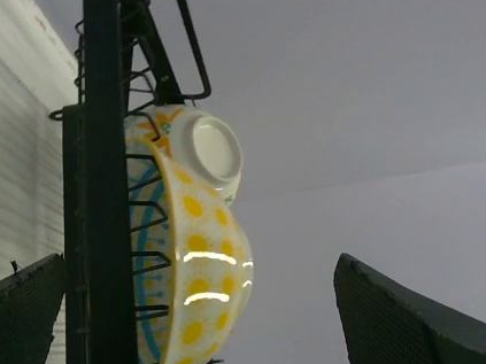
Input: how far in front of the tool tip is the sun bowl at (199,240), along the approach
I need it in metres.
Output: 0.022 m
